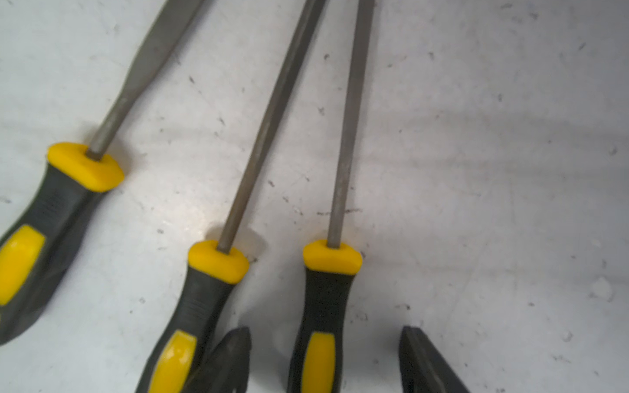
What distance is there between the surface at (62, 263) and the surface at (244, 350)?
(a) 0.133 meters (b) 0.058 meters (c) 0.088 meters
Answer: (b) 0.058 meters
What distance is there between the surface at (16, 305) and the surface at (295, 70)?
(a) 0.097 meters (b) 0.065 meters
Answer: (a) 0.097 meters
What distance is there between the surface at (526, 116) and the surface at (116, 227)?
(a) 0.088 meters (b) 0.128 meters
Answer: (b) 0.128 meters
depth from camera for the surface at (244, 350)
(a) 0.177 meters (b) 0.090 meters (c) 0.349 meters (d) 0.689 meters
Answer: (b) 0.090 meters
distance from camera to the surface at (295, 70)?
(a) 0.040 meters (b) 0.028 meters (c) 0.057 meters (d) 0.081 meters
Answer: (d) 0.081 meters
